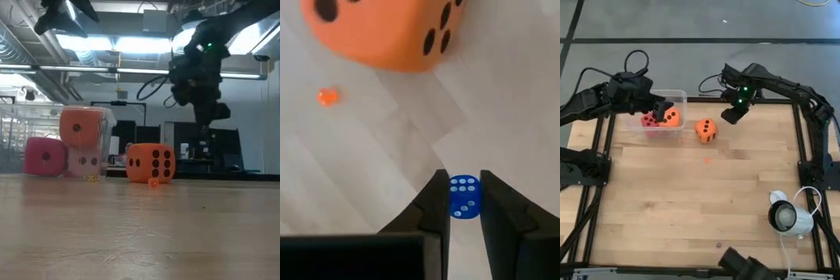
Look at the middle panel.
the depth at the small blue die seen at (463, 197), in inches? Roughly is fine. 4
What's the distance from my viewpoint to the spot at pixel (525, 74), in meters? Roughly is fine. 0.19
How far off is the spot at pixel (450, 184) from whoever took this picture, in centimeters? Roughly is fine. 9
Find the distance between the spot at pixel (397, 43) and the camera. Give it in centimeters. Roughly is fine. 14
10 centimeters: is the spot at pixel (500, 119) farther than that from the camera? yes
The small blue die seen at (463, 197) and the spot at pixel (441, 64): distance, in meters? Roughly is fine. 0.14
